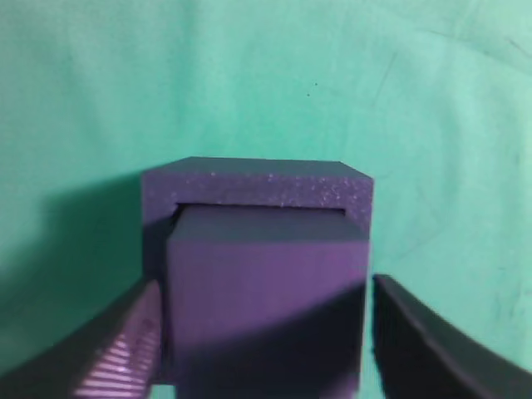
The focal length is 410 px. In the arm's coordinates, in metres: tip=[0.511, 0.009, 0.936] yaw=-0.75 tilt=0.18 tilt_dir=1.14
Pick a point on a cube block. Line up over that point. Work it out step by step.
Cube block: at (266, 275)
Where the gripper would land: (263, 270)
Error right in the image ≈ 0.001 m
Error up in the image ≈ 0.006 m
Image right, in the arm's axes = (cos(yaw), sin(yaw)) = (cos(-0.75), sin(-0.75)) = (0.732, -0.682)
Image up, in the arm's axes = (-sin(yaw), cos(yaw)) = (0.682, 0.732)
Move = error right × image right + error up × image up = 0.001 × (0.732, -0.682) + 0.006 × (0.682, 0.732) = (0.005, 0.004) m
Goal = tip + move = (0.511, 0.009) + (0.005, 0.004) = (0.516, 0.013) m
Distance to move = √(0.005² + 0.004²) = 0.006 m
Lined up before moving (within 0.02 m)? 0.006 < 0.02, so yes
